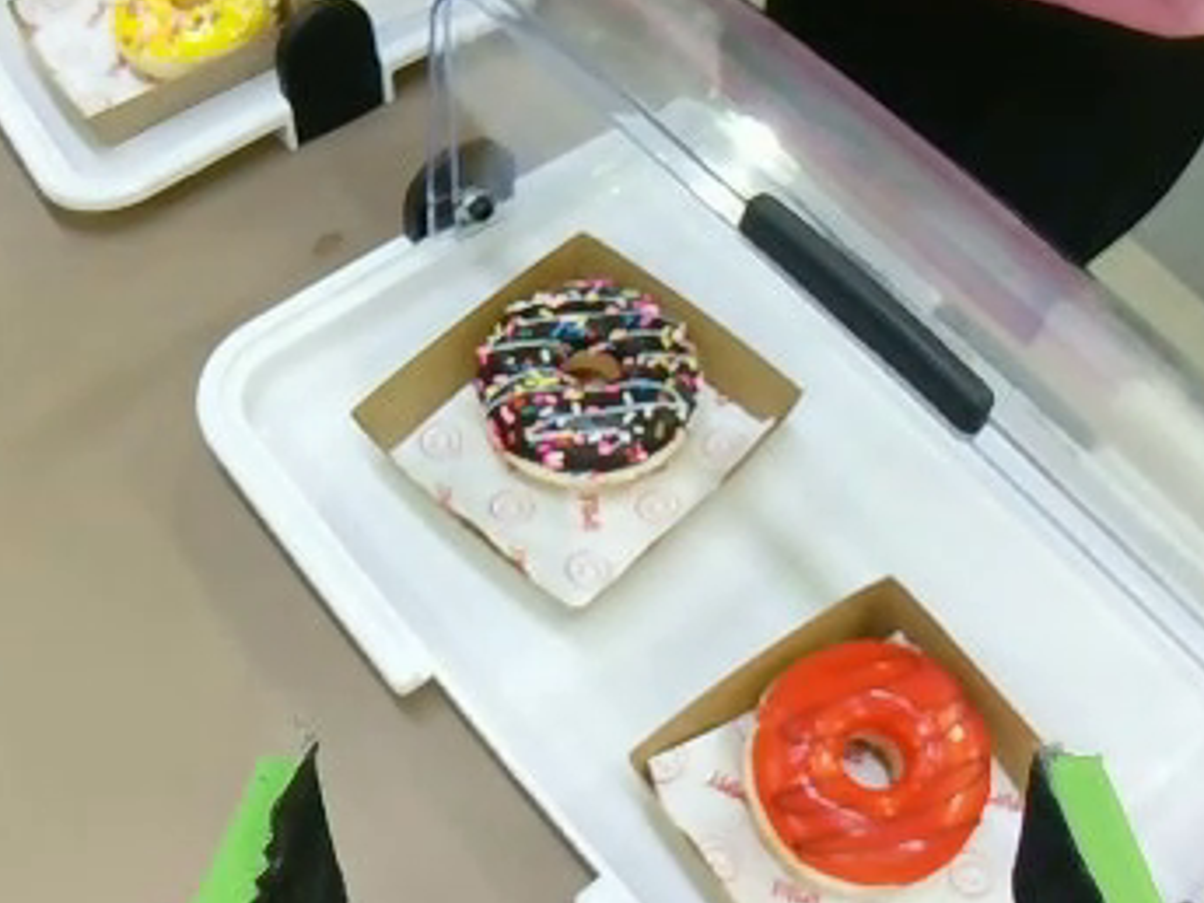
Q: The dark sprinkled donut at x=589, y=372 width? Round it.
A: 9 centimetres
